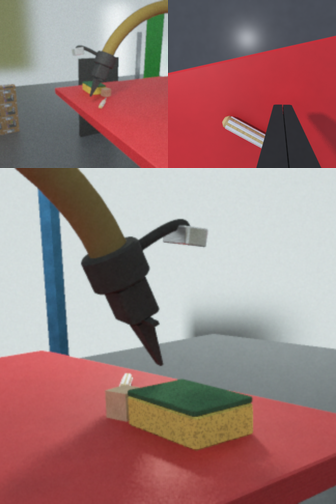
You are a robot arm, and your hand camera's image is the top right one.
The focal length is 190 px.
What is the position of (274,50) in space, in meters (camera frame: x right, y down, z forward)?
(0.021, -0.031, 0.175)

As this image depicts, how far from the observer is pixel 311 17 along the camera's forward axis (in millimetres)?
985

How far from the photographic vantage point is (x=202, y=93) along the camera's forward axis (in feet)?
0.63

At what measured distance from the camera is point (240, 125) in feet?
0.59

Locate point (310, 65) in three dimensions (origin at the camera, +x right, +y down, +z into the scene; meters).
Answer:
(0.054, -0.017, 0.171)

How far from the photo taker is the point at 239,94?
0.611ft

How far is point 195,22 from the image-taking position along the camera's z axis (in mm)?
1095

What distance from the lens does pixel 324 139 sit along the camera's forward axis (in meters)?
0.18

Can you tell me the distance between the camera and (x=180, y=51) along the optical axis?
1.14 meters

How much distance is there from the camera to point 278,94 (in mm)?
180

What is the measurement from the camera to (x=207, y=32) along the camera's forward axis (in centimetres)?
109.3

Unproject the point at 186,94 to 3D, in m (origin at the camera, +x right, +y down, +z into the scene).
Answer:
(-0.064, 0.011, 0.195)
